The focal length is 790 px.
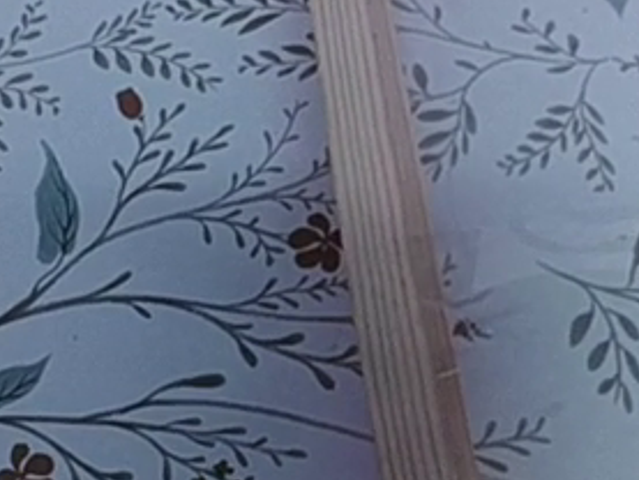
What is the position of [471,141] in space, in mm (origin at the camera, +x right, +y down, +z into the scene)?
(37, -24, 188)

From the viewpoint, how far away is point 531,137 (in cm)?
18.7

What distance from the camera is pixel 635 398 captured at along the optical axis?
0.17 meters

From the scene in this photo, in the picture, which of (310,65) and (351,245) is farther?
(310,65)

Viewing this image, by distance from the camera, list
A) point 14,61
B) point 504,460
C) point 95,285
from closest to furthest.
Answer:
point 504,460 → point 95,285 → point 14,61

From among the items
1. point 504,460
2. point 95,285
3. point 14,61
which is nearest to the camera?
point 504,460

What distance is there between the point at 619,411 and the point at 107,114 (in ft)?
0.48

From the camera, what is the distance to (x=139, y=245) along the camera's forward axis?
0.616ft

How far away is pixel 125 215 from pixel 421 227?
0.238ft

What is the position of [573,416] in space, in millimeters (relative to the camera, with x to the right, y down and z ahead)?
(56, 40, 166)

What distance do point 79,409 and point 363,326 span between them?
0.07 m

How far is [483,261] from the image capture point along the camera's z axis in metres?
0.18

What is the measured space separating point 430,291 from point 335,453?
41 millimetres

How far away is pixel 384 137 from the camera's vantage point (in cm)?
17.0

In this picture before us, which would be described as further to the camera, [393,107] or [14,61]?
[14,61]

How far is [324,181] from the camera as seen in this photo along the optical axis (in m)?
0.19

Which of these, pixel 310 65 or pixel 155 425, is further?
pixel 310 65

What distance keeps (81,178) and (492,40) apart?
111 millimetres

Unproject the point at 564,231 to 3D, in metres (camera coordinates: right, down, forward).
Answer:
(0.057, -0.002, 0.179)

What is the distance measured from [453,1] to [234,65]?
2.37 inches

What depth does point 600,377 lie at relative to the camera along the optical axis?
0.17 metres

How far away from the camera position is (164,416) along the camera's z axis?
17.5 centimetres

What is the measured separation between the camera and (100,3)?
0.693 ft
